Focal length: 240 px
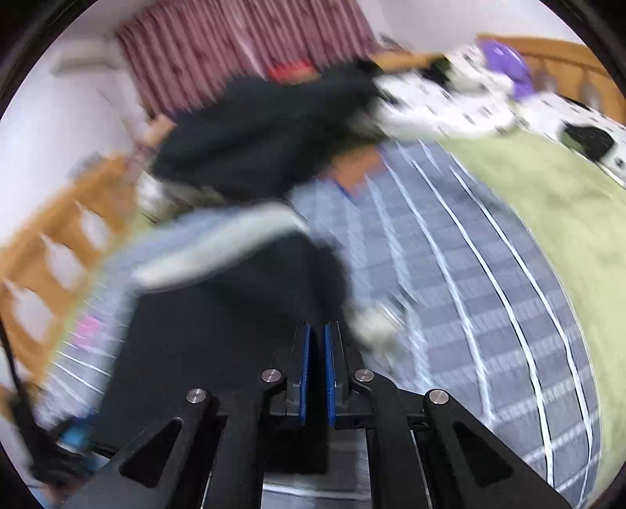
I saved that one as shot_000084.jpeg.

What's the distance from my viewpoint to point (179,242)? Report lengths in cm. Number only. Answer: 49.5
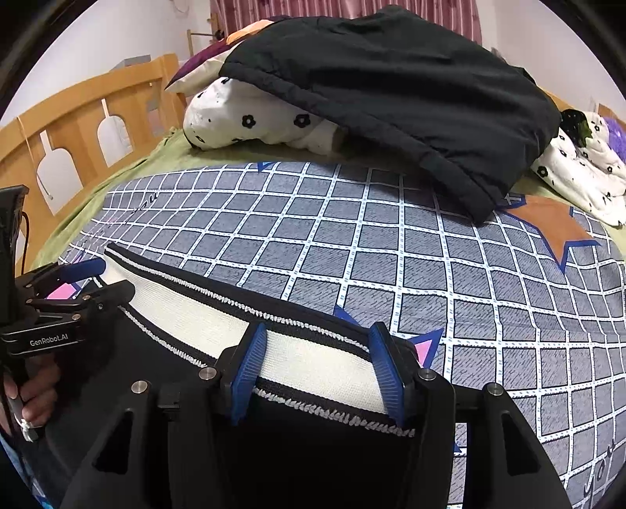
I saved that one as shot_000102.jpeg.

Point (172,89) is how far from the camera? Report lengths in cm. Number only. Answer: 36.1
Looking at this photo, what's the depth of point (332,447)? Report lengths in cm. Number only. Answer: 8.6
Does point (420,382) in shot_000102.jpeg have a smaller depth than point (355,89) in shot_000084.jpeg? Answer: Yep
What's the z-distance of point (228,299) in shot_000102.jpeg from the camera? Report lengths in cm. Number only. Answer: 13.9
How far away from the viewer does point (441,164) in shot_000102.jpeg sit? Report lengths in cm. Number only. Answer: 20.4
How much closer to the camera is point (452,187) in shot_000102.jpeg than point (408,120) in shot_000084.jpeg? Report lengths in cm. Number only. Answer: 27.7
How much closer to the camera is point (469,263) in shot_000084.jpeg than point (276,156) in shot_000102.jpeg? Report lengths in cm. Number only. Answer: 19.1
